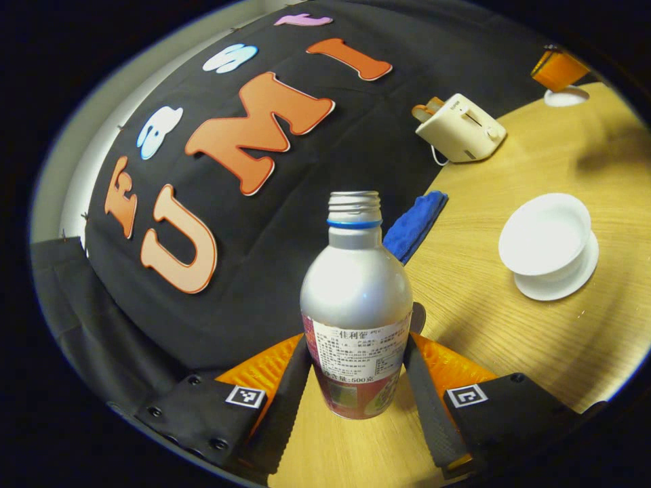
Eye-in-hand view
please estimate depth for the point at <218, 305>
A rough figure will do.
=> The camera is 50 centimeters from the point at <218, 305>.
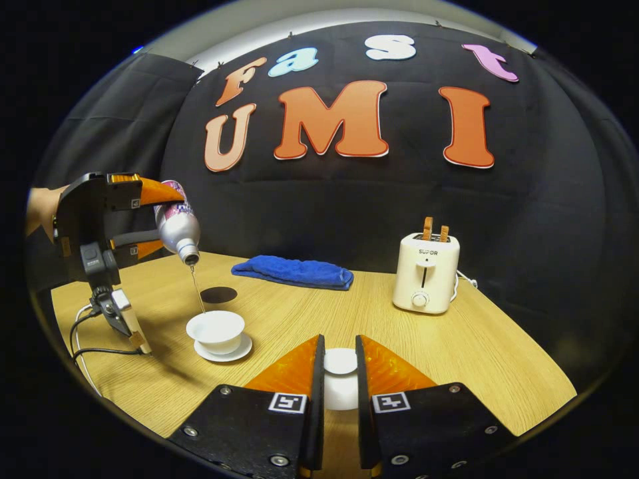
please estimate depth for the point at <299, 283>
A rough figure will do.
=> The camera is 56 centimeters from the point at <299, 283>.
